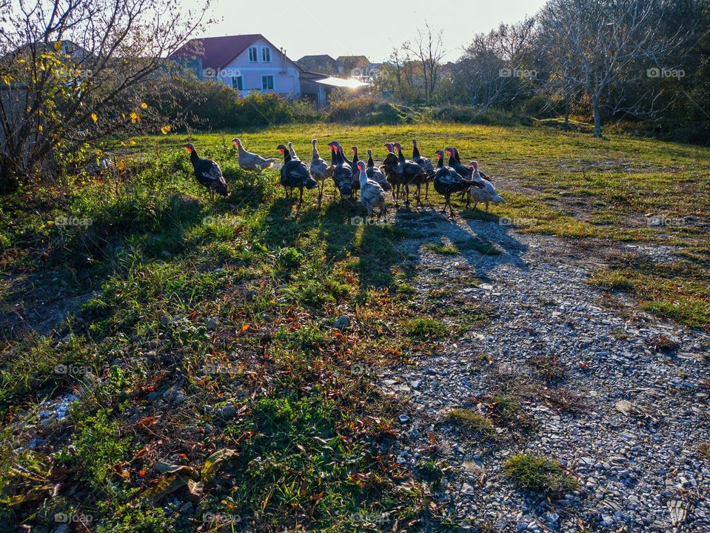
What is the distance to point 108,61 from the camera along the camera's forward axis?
871 centimetres

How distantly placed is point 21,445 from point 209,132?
77.8 ft

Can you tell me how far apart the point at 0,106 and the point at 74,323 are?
5.37 meters

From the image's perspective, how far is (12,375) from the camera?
457 cm

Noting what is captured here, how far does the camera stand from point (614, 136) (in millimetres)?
24786

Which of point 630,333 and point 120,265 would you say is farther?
point 120,265

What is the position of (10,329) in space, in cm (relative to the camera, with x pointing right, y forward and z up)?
(-399, 542, -73)

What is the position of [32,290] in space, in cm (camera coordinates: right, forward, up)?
(-431, 623, -32)

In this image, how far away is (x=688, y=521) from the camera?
3.05 m

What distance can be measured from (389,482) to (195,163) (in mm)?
7929

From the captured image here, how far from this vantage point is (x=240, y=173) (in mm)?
10416

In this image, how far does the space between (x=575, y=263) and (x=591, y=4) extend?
30.5m

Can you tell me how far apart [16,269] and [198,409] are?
4531 millimetres

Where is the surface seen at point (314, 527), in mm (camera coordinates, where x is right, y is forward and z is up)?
(-273, 3133, -1748)

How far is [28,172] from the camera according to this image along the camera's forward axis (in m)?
8.51

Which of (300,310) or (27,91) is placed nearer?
(300,310)

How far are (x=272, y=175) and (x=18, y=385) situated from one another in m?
7.18

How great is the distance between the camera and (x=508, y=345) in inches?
197

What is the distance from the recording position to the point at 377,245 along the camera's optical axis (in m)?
7.65

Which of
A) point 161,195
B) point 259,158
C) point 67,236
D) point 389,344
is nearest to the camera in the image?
point 389,344

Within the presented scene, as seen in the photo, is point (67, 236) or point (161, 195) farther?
point (161, 195)

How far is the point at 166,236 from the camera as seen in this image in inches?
290

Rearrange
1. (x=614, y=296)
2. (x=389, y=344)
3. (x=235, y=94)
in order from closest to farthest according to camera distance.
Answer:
(x=389, y=344), (x=614, y=296), (x=235, y=94)
